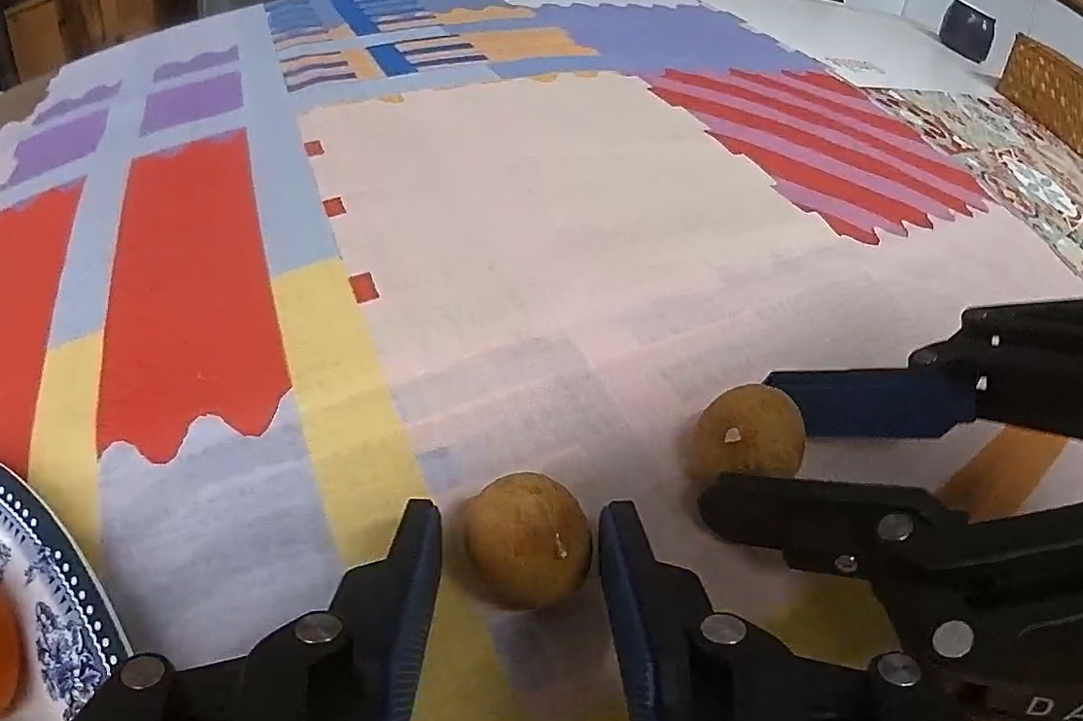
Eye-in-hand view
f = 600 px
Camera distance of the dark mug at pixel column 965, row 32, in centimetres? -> 60.6
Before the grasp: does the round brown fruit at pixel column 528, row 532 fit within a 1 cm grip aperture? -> no
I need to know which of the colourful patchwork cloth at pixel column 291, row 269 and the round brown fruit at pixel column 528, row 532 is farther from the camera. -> colourful patchwork cloth
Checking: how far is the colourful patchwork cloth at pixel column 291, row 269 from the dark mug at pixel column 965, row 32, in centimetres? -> 98.0
